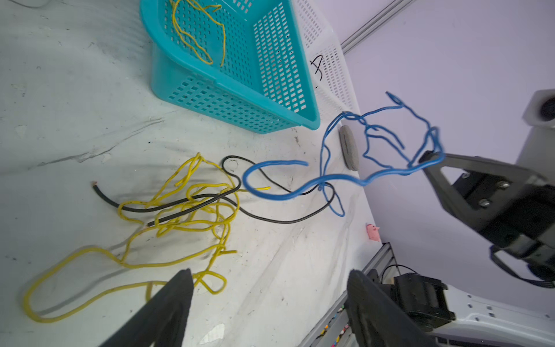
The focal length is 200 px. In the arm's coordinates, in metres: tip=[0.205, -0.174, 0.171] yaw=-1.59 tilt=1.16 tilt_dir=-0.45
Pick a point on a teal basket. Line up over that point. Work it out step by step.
Teal basket: at (243, 93)
Where the gripper would land: (159, 288)
Error right in the picture ≈ 0.003 m
Error up in the picture ≈ 0.166 m
Picture right, in the arm's axes = (cos(yaw), sin(yaw)) = (cos(-1.59), sin(-1.59)) = (-0.019, -1.000)
Picture up, in the arm's axes = (-sin(yaw), cos(yaw)) = (1.000, -0.019)
Move = error right * picture right + error up * picture up = 0.003 * (-0.019, -1.000) + 0.166 * (1.000, -0.019) = (0.166, -0.006) m
New position = tip + move = (0.205, -0.174) + (0.166, -0.006) = (0.371, -0.180) m
Distance to move = sqrt(0.166^2 + (-0.006)^2) = 0.166 m
Already lined up (within 0.02 m)? 0.166 >= 0.02, so no
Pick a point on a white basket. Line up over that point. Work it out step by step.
White basket: at (336, 99)
Where the gripper would land: (159, 288)
Error right in the picture ≈ 0.241 m
Error up in the picture ≈ 0.342 m
Picture right, in the arm's axes = (cos(yaw), sin(yaw)) = (cos(-1.59), sin(-1.59)) = (-0.019, -1.000)
Picture up, in the arm's axes = (-sin(yaw), cos(yaw)) = (1.000, -0.019)
Move = error right * picture right + error up * picture up = 0.241 * (-0.019, -1.000) + 0.342 * (1.000, -0.019) = (0.337, -0.247) m
New position = tip + move = (0.205, -0.174) + (0.337, -0.247) = (0.542, -0.421) m
Distance to move = sqrt(0.337^2 + (-0.247)^2) = 0.418 m
Already lined up (within 0.02 m)? 0.418 >= 0.02, so no
